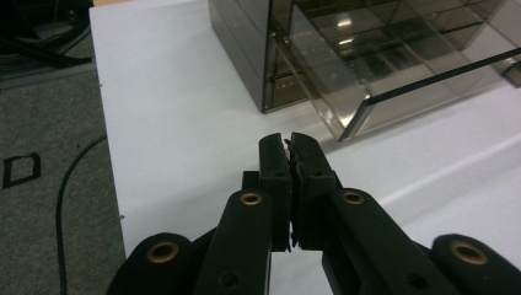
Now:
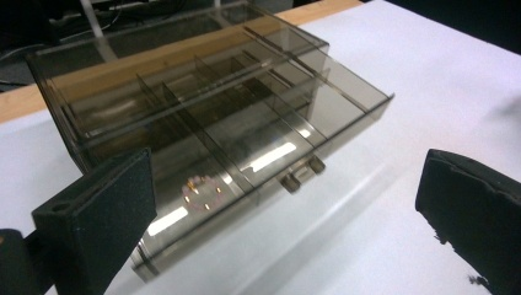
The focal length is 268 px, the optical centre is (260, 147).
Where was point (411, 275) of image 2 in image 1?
out of view
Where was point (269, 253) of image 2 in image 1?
[418, 173]
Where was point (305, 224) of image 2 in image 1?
[461, 154]
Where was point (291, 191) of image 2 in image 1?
[518, 83]
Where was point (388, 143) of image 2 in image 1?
out of view
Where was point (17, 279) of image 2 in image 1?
on the gripper
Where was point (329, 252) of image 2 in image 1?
[492, 190]
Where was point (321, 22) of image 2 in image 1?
out of view
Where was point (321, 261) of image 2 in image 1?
[481, 196]
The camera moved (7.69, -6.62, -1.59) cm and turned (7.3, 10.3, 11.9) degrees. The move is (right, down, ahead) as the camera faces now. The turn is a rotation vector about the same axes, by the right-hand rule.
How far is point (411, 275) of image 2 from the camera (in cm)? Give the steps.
Same point in image 1: out of view, so can't triangulate
Depth ≈ 22.3 cm
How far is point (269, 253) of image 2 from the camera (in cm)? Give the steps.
Same point in image 1: (418, 173)
Lens distortion: small
Without the rotation = (418, 173) rotated by (-7.3, -10.3, -11.9) degrees = (366, 178)
Disparity in x = 366 - 269 = 97 px
Pixels from centre = 366 - 260 = 106 px
Depth = (focal length · move right - pixels from centre · move ahead) / disparity = (268 · 7.69 - 106 · (-1.59)) / 97 = (2060.92 - (-168.54)) / 97 = 2229.46 / 97 = 23.0 cm
